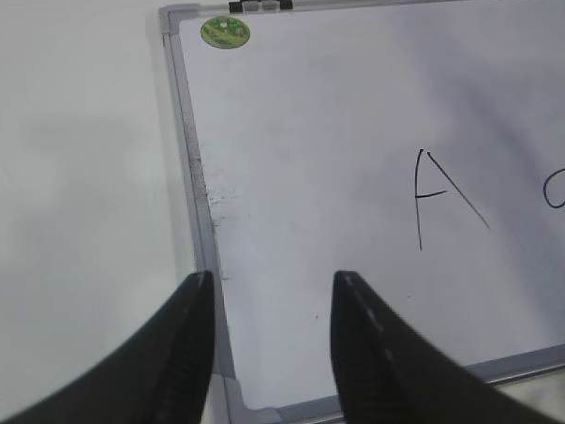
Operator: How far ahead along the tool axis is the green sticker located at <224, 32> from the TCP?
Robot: 44 cm
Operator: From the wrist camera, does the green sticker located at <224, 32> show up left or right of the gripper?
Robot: left
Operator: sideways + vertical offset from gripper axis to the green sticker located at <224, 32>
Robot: 5 cm to the left / 5 cm up
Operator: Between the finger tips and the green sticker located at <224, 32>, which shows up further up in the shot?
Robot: the green sticker located at <224, 32>
